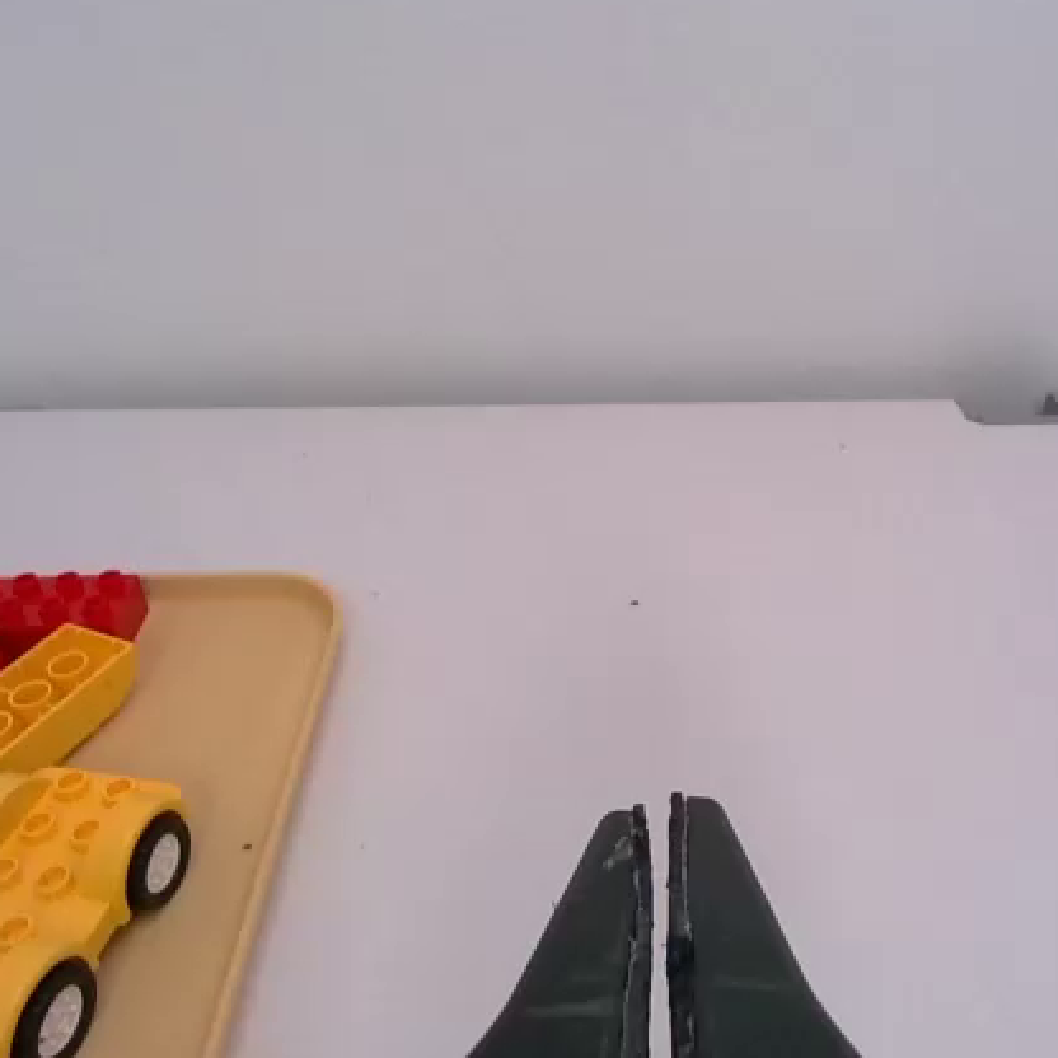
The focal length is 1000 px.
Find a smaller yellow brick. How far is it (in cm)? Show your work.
Location: (36, 695)
Opposite edges: (5, 670), (68, 753)
Apparent span = √((68 - 5)² + (753 - 670)²) = 104 px
Physical span ≈ 3.6 cm
Distance from the camera = focal length × physical span / apparent span = 1000 × 3.6 / 104 = 34.6 cm
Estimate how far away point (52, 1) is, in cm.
46.2
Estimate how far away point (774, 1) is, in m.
0.478
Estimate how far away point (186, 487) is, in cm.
48.3
